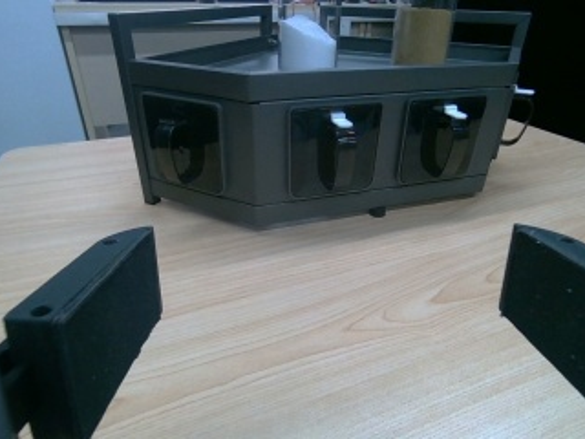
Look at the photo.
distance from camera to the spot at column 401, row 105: 13.9in.
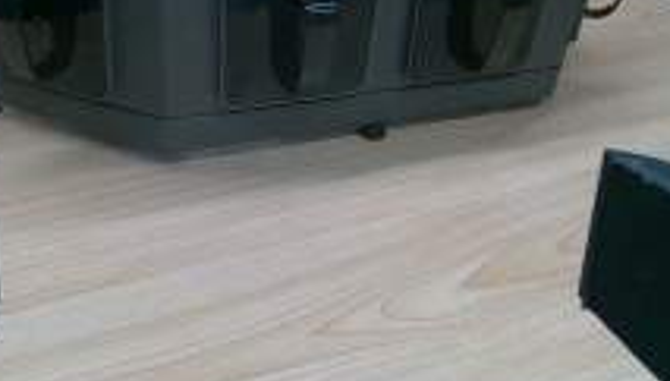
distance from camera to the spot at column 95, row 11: 12.6in.
